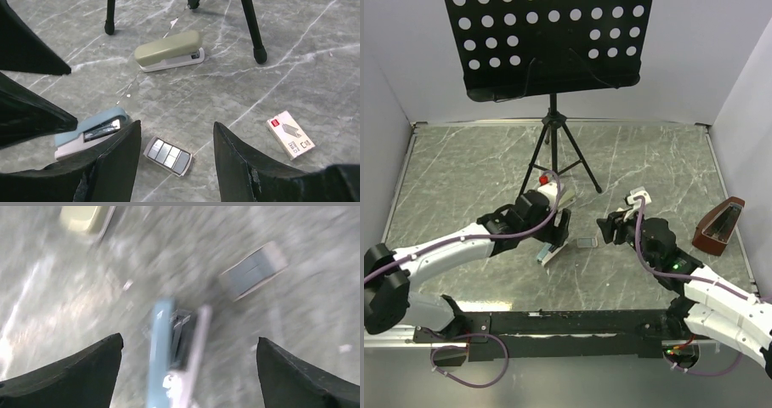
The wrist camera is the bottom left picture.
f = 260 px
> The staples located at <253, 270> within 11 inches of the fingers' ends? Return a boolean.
True
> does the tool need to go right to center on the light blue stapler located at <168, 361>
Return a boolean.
False
